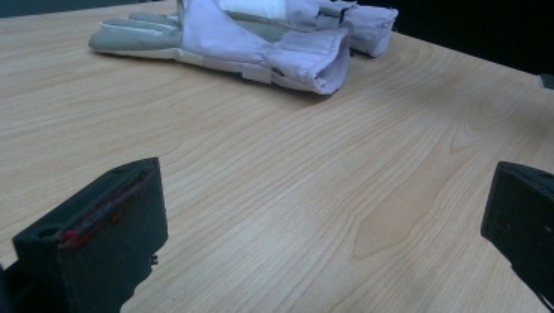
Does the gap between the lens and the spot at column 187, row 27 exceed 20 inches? No.
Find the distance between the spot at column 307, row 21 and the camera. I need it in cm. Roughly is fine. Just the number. 38
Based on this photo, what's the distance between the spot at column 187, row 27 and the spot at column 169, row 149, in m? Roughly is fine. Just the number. 0.14
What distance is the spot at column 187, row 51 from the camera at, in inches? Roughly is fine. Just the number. 12
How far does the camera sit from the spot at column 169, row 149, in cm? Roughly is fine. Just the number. 21
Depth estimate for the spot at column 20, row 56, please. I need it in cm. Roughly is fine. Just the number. 31
